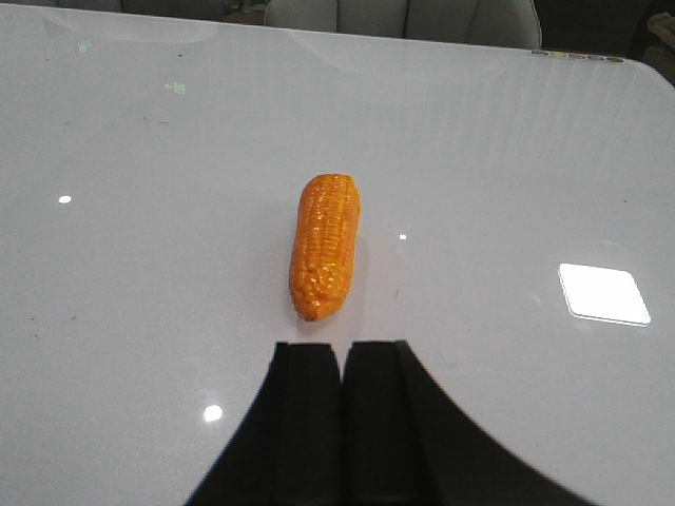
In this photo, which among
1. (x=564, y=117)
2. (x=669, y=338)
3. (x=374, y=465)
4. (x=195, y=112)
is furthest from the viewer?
(x=564, y=117)

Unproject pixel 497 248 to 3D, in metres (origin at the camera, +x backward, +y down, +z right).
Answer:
(-0.395, 0.006, 0.124)

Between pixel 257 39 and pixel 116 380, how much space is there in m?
0.629

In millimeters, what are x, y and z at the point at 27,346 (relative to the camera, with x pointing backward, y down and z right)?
(-298, 60, -174)

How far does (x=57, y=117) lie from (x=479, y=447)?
569 millimetres

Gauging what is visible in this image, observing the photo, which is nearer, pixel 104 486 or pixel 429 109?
pixel 104 486

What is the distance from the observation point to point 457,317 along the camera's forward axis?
13.15 inches

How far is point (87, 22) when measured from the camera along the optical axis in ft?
2.636

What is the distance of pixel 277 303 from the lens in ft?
1.101

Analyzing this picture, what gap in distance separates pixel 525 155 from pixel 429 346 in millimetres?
289

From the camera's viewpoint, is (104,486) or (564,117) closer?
(104,486)

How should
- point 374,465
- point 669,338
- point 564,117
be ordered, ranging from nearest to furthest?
point 374,465 < point 669,338 < point 564,117

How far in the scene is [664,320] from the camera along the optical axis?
34.2 centimetres

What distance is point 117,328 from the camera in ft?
1.022

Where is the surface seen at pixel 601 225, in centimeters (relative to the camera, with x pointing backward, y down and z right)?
(-42.8, -1.3, 21.9)

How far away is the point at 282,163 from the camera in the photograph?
0.482 meters

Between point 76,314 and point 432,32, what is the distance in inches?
33.38

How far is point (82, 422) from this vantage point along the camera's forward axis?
26.3 cm

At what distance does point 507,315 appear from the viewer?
1.110 ft

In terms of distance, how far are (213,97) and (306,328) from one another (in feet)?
1.228

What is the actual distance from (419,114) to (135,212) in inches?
13.17

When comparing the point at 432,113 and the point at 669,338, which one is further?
the point at 432,113

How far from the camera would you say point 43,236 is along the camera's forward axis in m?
0.376
